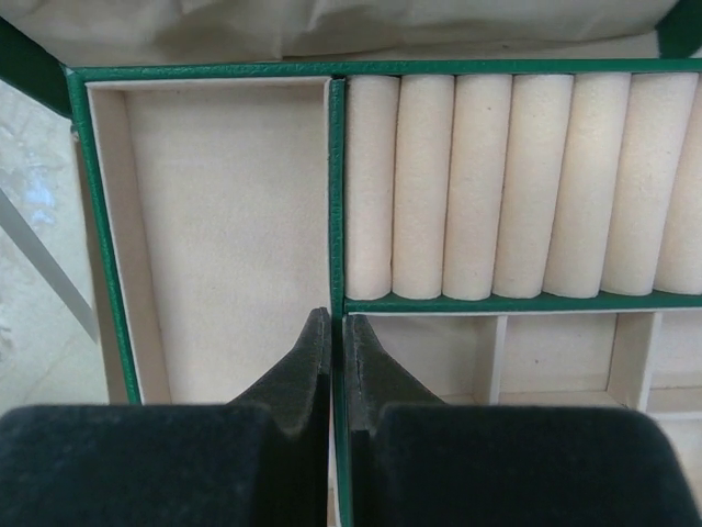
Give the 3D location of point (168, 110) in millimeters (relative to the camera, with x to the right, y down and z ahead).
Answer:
(-51, -43, 132)

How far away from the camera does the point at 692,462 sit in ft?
0.56

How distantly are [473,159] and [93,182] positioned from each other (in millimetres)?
100

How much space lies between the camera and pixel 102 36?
0.16 meters

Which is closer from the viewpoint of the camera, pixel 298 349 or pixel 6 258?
pixel 298 349

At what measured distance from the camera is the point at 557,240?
135 millimetres

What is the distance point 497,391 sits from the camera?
0.512 feet

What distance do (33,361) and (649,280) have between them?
0.31 m

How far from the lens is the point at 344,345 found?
0.11 m

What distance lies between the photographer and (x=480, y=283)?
0.447 feet

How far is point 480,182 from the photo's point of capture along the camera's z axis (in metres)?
0.13

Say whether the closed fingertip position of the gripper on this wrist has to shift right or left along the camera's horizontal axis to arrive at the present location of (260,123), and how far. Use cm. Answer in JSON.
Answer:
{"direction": "left", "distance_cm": 2.2}

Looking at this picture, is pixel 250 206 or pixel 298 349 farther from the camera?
pixel 250 206

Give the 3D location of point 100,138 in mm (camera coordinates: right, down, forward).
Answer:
(-65, -32, 123)

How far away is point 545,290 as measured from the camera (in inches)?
5.54

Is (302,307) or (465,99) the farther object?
(302,307)

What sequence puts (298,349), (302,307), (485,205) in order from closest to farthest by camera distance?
(298,349), (485,205), (302,307)

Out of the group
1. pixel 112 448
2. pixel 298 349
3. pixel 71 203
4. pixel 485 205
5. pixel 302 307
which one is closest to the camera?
pixel 112 448

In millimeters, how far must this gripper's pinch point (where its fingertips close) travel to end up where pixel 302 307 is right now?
14

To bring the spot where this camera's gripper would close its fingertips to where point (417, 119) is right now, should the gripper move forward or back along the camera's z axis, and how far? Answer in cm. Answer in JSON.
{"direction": "back", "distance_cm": 2.7}

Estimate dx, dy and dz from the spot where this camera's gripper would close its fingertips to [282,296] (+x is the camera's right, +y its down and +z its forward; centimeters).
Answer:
(-1.9, -0.7, 0.4)

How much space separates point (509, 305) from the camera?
0.14 meters

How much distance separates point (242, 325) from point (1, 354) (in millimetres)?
213

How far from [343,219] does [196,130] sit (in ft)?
0.16

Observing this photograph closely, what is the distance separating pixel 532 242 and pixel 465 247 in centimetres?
1.9

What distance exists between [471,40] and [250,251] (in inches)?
4.16

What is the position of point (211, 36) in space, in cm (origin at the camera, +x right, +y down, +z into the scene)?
(-4.7, -7.5, 15.9)
